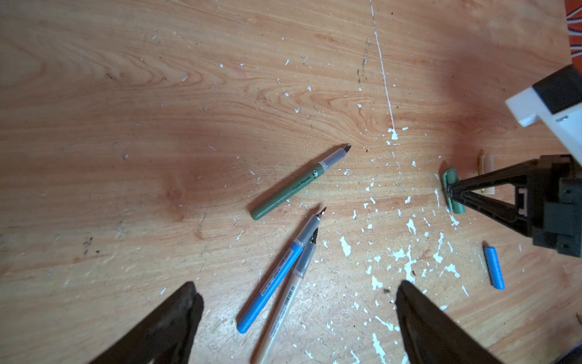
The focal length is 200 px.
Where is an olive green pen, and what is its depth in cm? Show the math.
Location: (320, 168)
Edge pixels: (252, 217), (350, 146)
Size in pixels = √((350 - 252)² + (217 - 146)²) = 121 px
True size ≈ 12.3 cm
Depth = focal length × true size / size in pixels = 200 × 12.3 / 121 = 20.3 cm
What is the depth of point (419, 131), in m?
0.269
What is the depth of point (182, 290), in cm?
8.7
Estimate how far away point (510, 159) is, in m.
0.339
